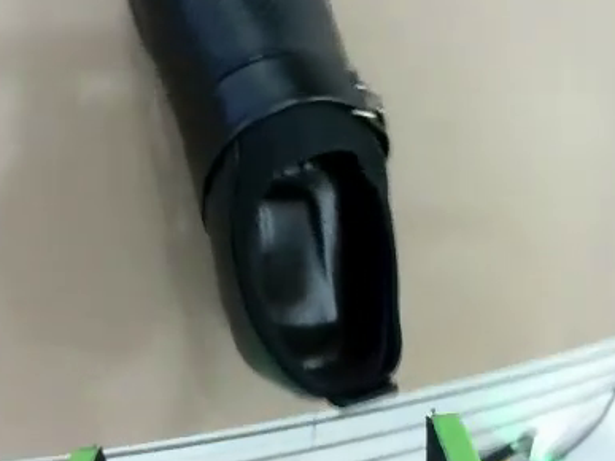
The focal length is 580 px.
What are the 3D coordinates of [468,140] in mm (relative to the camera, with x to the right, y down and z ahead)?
(96, -54, 334)

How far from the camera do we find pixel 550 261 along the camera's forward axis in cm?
39.0

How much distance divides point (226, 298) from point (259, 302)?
2.1cm

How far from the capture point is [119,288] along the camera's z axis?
267 mm

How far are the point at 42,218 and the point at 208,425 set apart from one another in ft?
0.47

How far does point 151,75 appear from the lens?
252 mm

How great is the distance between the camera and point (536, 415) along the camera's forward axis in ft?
2.11

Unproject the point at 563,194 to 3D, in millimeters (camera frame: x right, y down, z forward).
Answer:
(180, -27, 380)

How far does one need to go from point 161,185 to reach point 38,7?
3.99 inches

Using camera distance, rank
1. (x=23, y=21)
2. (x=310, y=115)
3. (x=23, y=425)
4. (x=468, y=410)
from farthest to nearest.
1. (x=468, y=410)
2. (x=23, y=425)
3. (x=23, y=21)
4. (x=310, y=115)

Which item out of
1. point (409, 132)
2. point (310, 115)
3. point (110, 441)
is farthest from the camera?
point (409, 132)

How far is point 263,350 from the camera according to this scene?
0.21 m

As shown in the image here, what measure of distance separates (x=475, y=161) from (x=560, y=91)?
0.09 metres

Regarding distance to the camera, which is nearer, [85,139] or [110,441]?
[85,139]

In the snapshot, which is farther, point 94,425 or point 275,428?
point 275,428

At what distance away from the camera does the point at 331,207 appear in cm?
23.3

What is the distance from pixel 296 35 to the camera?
20.1 cm

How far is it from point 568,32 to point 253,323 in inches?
11.79

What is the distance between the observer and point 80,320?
261 millimetres

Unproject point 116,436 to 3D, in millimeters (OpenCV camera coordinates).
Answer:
(-101, 109, 282)

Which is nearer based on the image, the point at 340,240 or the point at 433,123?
the point at 340,240

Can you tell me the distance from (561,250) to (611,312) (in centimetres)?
10.2

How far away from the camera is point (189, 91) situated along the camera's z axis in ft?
0.66
